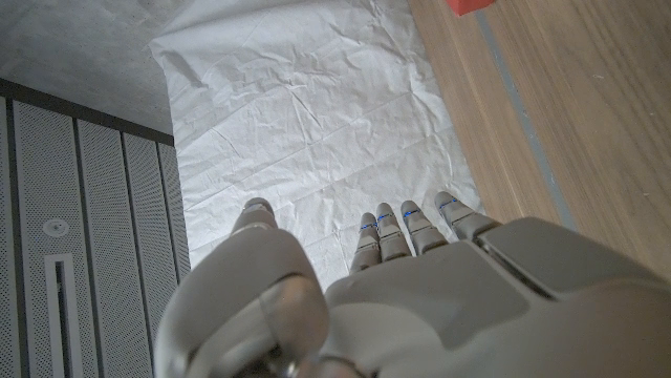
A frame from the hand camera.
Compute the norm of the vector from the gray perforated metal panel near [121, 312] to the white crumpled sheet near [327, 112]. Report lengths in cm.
134.6 cm.
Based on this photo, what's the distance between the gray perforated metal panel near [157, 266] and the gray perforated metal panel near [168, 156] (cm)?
68.6 cm.
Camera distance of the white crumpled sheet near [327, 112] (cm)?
63.7 cm.
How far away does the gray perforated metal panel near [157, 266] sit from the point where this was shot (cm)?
135.1 cm.
